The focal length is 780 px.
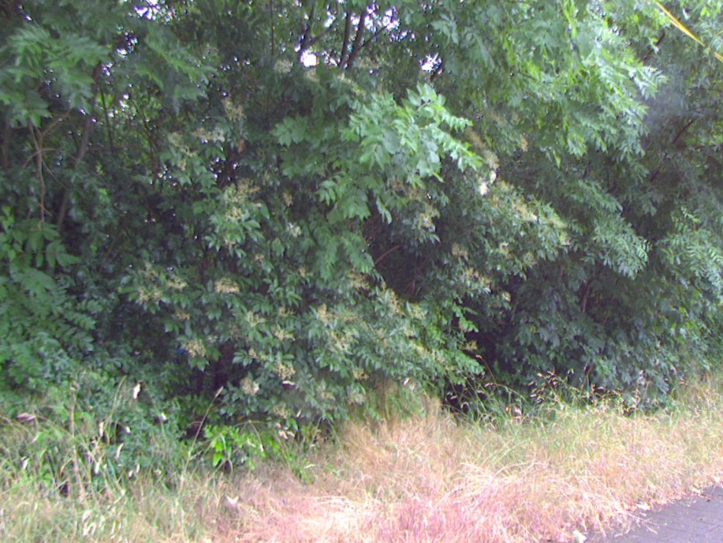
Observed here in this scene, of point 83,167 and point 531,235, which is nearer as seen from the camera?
point 83,167

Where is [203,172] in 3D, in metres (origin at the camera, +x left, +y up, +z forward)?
(0.90, 0.54, 4.45)

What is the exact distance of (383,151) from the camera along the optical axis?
3.79 m

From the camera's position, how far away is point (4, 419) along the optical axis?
164 inches

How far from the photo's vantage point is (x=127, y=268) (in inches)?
197

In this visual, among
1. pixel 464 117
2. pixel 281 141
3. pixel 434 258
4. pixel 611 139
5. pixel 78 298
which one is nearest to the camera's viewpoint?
pixel 464 117

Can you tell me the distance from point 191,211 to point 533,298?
4437mm

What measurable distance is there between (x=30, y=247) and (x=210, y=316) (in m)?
1.12

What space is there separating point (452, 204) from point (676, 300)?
17.6 feet

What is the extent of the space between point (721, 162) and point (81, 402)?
22.5 feet

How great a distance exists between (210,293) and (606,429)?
315 cm

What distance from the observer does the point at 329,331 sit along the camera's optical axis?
4675 millimetres

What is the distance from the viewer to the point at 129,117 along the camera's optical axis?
5823 mm

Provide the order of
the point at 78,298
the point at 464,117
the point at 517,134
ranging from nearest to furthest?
1. the point at 464,117
2. the point at 78,298
3. the point at 517,134

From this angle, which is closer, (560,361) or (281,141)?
(281,141)

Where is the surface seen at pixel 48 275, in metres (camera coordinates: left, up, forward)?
(2.11, -0.02, 5.20)

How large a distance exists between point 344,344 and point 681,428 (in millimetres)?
3356

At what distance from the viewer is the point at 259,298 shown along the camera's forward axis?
18.7 ft

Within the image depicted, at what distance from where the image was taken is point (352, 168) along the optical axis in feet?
12.8

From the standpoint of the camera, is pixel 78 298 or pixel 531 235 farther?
pixel 531 235

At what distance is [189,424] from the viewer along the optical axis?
5.05 meters

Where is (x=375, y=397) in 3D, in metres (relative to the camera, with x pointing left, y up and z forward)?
(-0.11, -0.93, 6.01)

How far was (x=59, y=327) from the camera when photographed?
14.7 ft
